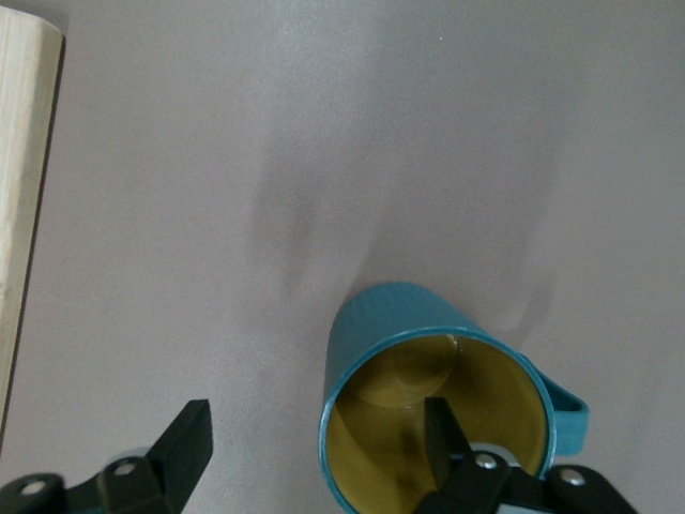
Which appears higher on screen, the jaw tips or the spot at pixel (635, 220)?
The spot at pixel (635, 220) is higher in the photo.
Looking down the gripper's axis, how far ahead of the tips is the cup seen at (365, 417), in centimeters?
Approx. 5.2 cm.
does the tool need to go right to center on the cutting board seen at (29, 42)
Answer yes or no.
no
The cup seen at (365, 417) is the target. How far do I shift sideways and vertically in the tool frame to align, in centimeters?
Move the gripper 2.2 cm right and 3.0 cm down.
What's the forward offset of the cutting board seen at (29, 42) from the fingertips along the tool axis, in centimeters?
About 4.8 cm.
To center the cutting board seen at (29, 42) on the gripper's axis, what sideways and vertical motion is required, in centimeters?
You'd move 13.6 cm left and 15.7 cm up.
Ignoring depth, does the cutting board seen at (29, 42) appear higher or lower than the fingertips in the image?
The cutting board seen at (29, 42) is higher in the image.
